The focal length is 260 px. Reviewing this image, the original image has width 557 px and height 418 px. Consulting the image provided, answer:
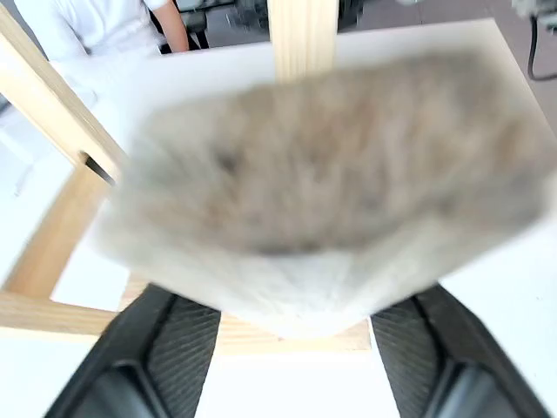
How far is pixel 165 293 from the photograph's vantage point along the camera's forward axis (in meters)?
0.065

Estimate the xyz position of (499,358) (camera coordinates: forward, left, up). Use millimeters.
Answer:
(57, -46, -29)

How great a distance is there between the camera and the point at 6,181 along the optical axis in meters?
0.472

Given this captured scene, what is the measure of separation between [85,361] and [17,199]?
0.554 m

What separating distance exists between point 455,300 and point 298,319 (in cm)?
3.8

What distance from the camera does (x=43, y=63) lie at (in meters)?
0.153

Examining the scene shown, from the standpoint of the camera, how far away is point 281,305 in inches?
2.63

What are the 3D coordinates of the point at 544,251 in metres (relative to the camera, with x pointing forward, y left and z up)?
(0.227, -0.222, -0.022)

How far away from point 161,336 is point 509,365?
0.076m

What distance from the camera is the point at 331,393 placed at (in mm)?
199

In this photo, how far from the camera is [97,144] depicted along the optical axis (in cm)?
19.1

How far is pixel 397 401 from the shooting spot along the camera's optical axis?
7.0cm

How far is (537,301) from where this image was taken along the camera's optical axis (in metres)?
0.211

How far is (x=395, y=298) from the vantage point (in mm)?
66

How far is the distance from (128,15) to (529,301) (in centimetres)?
137.5

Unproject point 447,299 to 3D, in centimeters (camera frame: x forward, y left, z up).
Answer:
(6.4, -3.8, -1.7)
